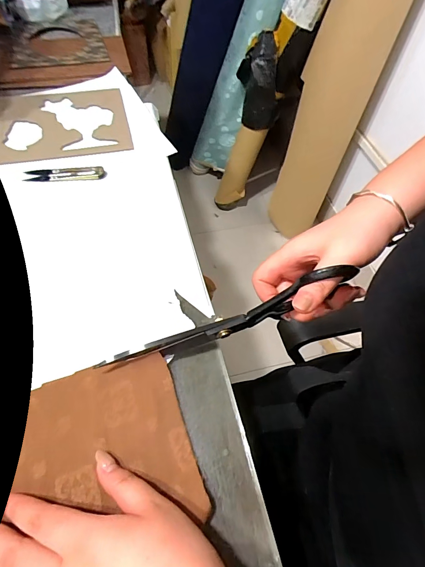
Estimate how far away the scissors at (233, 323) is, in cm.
29.8
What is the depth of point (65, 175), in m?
0.44
